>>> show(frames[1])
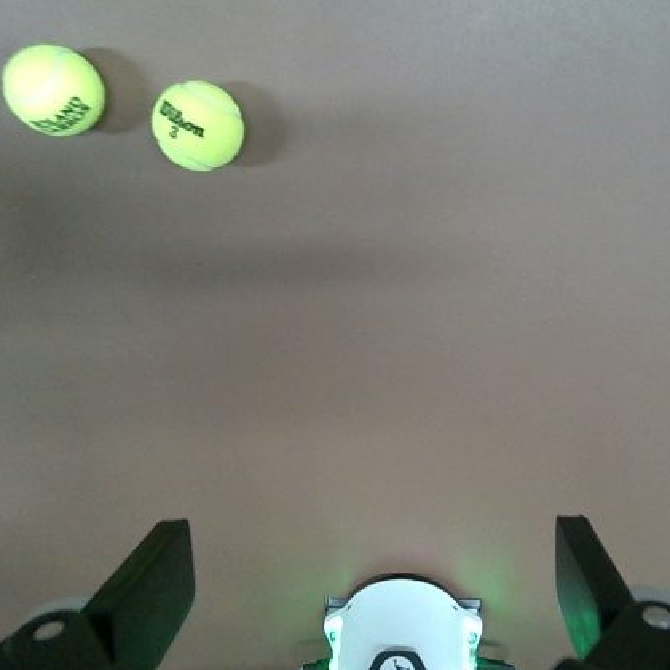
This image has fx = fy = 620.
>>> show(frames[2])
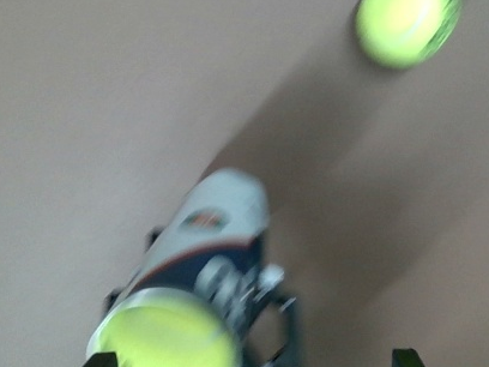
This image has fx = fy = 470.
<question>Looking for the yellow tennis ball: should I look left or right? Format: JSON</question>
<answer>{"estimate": "right"}</answer>
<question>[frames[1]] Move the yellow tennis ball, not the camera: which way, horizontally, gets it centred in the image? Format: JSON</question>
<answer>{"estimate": "right"}</answer>
